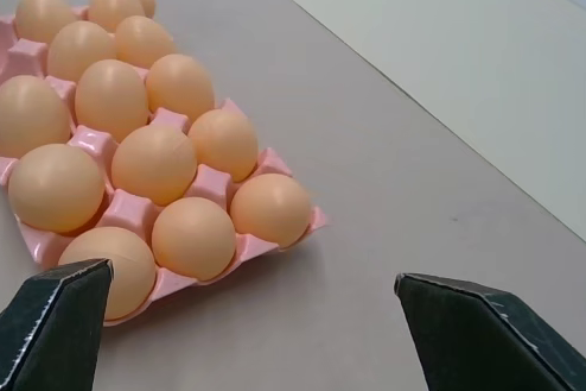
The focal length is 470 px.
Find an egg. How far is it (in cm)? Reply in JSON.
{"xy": [133, 266], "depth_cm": 18.9}
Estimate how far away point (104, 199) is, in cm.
23.1
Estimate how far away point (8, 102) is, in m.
0.230
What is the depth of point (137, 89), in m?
0.256
